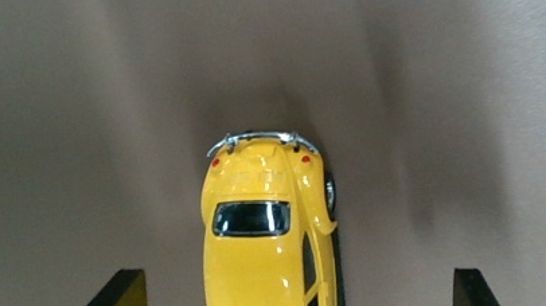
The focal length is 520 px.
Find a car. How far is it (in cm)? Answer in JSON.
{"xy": [273, 285], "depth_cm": 16.8}
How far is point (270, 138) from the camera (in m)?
0.184
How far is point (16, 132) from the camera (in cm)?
21.0
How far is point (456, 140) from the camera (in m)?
0.182
